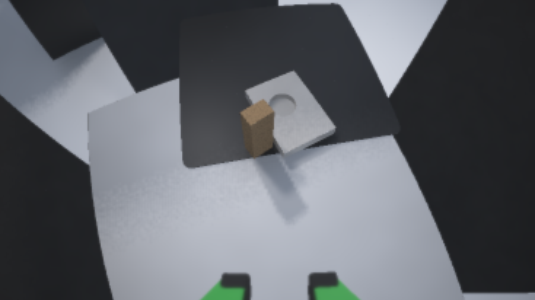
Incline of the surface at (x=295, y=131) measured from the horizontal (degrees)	0
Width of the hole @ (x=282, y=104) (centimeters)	4.7
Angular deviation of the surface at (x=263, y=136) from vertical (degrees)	0
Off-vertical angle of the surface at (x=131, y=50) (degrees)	0
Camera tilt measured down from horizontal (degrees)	66
